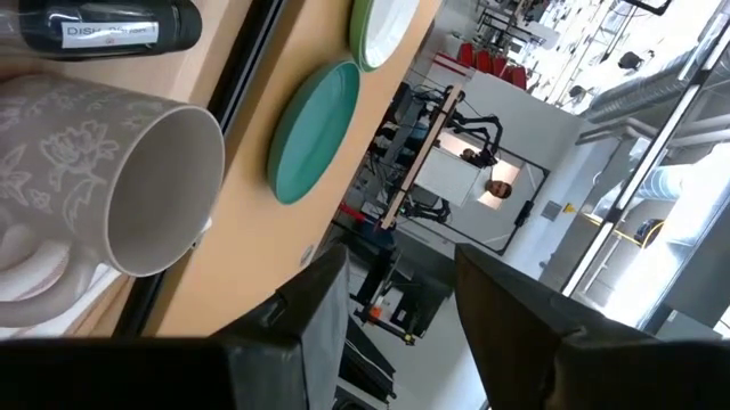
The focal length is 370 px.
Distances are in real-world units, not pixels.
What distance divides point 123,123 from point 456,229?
3613mm

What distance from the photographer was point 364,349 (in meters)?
3.977

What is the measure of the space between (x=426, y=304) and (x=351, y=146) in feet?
8.350

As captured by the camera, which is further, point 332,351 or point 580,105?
point 580,105

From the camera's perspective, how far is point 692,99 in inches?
115.58

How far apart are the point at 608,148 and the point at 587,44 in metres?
1.252

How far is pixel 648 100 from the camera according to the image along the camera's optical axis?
11.642 feet

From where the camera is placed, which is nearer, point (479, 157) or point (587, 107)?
point (479, 157)

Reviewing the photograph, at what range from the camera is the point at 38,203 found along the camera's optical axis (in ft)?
0.568

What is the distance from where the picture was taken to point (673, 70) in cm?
329.3

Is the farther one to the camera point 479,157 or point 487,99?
point 487,99

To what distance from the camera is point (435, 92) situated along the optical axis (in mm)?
3002

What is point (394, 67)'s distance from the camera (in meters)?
0.959

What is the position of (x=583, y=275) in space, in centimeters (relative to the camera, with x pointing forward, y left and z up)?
(326.2, -195.3, -62.2)

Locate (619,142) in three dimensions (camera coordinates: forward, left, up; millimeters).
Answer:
(3670, -2569, 627)

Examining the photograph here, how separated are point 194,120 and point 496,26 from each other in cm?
511.8

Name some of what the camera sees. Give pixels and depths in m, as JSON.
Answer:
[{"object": "grey mug", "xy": [114, 181], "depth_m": 0.166}]

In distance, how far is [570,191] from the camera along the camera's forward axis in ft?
12.715
